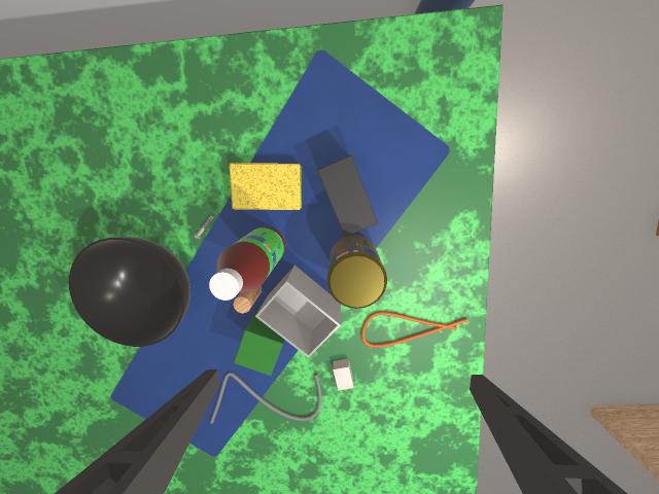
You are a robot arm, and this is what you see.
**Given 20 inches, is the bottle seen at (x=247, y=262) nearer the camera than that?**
yep

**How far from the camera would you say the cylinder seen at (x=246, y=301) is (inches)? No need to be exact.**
I'd say 17 inches.

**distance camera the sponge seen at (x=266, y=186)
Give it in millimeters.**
I'd say 425 millimeters.

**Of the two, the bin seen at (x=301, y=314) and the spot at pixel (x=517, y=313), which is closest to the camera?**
It's the bin seen at (x=301, y=314).

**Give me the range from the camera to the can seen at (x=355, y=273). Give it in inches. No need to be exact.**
It's roughly 14 inches from the lens.

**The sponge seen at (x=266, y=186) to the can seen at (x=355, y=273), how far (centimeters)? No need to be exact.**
Approximately 18 centimeters.

